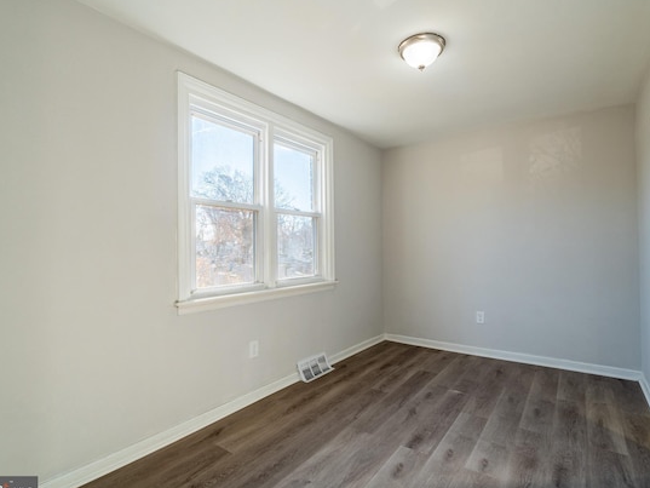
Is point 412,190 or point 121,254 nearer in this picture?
point 121,254

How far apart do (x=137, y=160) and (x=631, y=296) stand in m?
4.13

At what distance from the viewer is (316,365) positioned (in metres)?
3.26

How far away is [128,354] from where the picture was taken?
6.55ft

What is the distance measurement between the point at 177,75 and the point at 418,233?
3026 mm

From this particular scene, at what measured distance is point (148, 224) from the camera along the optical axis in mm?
2093

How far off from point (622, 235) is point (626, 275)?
368 millimetres

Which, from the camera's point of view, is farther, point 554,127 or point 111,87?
point 554,127

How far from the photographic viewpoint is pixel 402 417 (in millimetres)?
2393

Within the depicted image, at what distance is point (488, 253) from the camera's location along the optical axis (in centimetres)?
362

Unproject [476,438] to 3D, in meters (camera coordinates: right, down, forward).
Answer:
(0.98, 1.25, 2.08)

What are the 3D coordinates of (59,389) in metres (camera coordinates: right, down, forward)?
(-1.33, 0.73, 1.75)

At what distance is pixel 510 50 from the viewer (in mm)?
2118

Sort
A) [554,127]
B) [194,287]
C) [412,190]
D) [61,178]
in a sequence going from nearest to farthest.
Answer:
[61,178] → [194,287] → [554,127] → [412,190]

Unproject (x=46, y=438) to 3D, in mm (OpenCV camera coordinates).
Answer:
(-1362, 958, 1698)

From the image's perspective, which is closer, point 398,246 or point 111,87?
point 111,87

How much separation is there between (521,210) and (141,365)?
11.9ft

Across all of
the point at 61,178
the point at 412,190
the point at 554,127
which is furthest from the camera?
the point at 412,190

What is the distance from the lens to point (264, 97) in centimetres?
283

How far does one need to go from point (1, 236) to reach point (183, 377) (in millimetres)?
1252

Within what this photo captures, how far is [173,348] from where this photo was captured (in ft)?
7.24

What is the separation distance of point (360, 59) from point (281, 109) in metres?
0.95

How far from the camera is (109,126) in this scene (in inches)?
76.5
